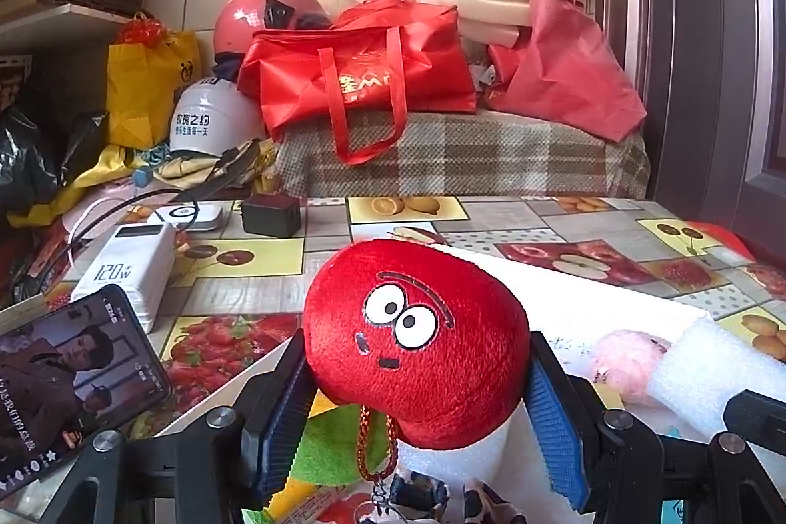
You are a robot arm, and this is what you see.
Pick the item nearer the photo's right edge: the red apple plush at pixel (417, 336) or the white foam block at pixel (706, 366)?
the white foam block

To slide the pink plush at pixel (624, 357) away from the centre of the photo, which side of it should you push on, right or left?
left

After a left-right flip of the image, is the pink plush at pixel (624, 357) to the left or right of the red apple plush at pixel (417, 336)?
left

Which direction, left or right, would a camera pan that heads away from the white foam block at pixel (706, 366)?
left

